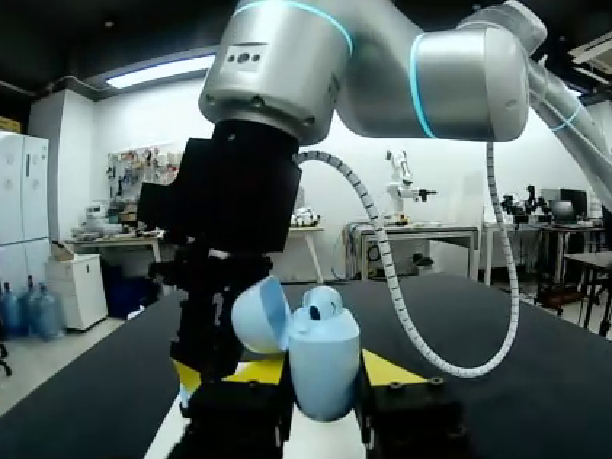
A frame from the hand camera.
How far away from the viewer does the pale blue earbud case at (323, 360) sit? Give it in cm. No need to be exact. Roughly 10 centimetres
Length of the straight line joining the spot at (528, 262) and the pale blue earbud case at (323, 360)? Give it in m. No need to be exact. Roughly 3.94 metres
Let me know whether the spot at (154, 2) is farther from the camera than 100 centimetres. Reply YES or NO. YES
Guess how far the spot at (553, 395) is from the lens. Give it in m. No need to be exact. Roughly 0.18 metres
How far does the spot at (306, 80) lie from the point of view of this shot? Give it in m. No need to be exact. Roughly 0.17 metres
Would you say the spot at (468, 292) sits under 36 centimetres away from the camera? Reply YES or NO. NO
